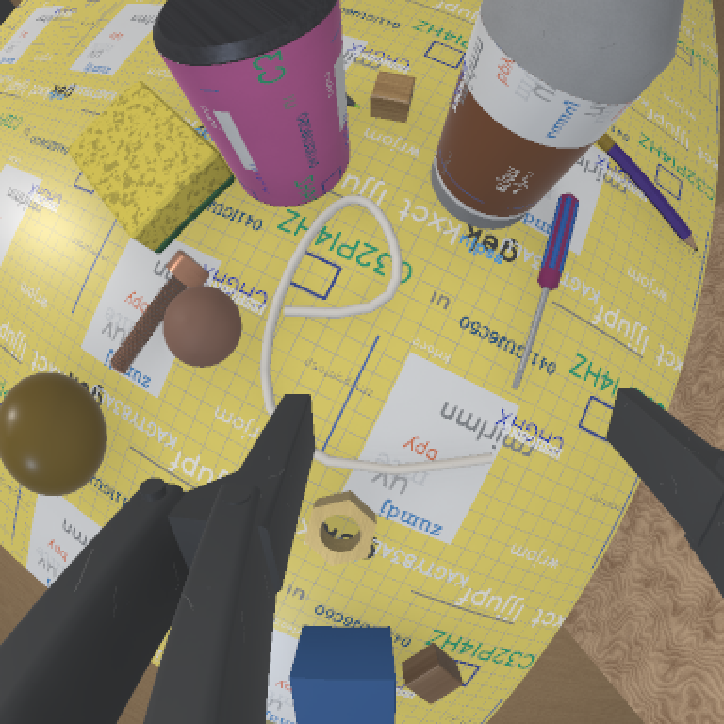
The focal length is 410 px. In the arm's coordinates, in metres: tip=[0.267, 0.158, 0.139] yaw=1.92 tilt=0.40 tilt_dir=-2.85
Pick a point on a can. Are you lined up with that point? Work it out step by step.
Can: at (264, 89)
Going straight down, the gripper lands at: (421, 401)
Gap right in the picture ≈ -0.061 m
Gap up in the picture ≈ 0.105 m
Picture right, in the arm's axes = (cos(yaw), sin(yaw)) = (cos(1.92), sin(1.92)) = (-0.342, 0.940)
Picture up, in the arm's axes = (-sin(yaw), cos(yaw)) = (-0.940, -0.342)
Move = gap right × picture right + gap up × picture up = -0.061 × (-0.342, 0.940) + 0.105 × (-0.940, -0.342) = (-0.078, -0.093) m
New position = tip + move = (0.267, 0.158) + (-0.078, -0.093) = (0.189, 0.065) m
Distance to move = √((-0.078)² + (-0.093)²) = 0.121 m
Lined up (within 0.02 m)? 0.121 ≥ 0.02, so no
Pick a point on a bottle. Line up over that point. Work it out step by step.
Bottle: at (542, 97)
Going straight down, the gripper lands at: (421, 401)
Gap right in the picture ≈ 0.026 m
Gap up in the picture ≈ 0.096 m
Picture right, in the arm's axes = (cos(yaw), sin(yaw)) = (cos(1.92), sin(1.92)) = (-0.342, 0.940)
Picture up, in the arm's axes = (-sin(yaw), cos(yaw)) = (-0.940, -0.342)
Move = gap right × picture right + gap up × picture up = 0.026 × (-0.342, 0.940) + 0.096 × (-0.940, -0.342) = (-0.099, -0.008) m
New position = tip + move = (0.267, 0.158) + (-0.099, -0.008) = (0.168, 0.150) m
Distance to move = √((-0.099)² + (-0.008)²) = 0.099 m
Lined up already (within 0.02 m)? 0.099 ≥ 0.02, so no
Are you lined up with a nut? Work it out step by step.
Nut: at (340, 545)
Going straight down, the gripper lands at: (421, 401)
Gap right in the picture ≈ -0.042 m
Gap up in the picture ≈ -0.074 m
Picture right, in the arm's axes = (cos(yaw), sin(yaw)) = (cos(1.92), sin(1.92)) = (-0.342, 0.940)
Picture up, in the arm's axes = (-sin(yaw), cos(yaw)) = (-0.940, -0.342)
Move = gap right × picture right + gap up × picture up = -0.042 × (-0.342, 0.940) + (-0.074) × (-0.940, -0.342) = (0.084, -0.014) m
New position = tip + move = (0.267, 0.158) + (0.084, -0.014) = (0.351, 0.144) m
Distance to move = √(0.084² + (-0.014)²) = 0.085 m
Lined up (within 0.02 m)? 0.085 ≥ 0.02, so no
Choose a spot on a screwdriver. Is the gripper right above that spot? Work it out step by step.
Screwdriver: at (551, 268)
Going straight down, the gripper lands at: (421, 401)
Gap right in the picture ≈ 0.071 m
Gap up in the picture ≈ 0.068 m
Picture right, in the arm's axes = (cos(yaw), sin(yaw)) = (cos(1.92), sin(1.92)) = (-0.342, 0.940)
Picture up, in the arm's axes = (-sin(yaw), cos(yaw)) = (-0.940, -0.342)
Move = gap right × picture right + gap up × picture up = 0.071 × (-0.342, 0.940) + 0.068 × (-0.940, -0.342) = (-0.088, 0.043) m
New position = tip + move = (0.267, 0.158) + (-0.088, 0.043) = (0.179, 0.201) m
Distance to move = √((-0.088)² + 0.043²) = 0.098 m
Lined up (within 0.02 m)? 0.098 ≥ 0.02, so no
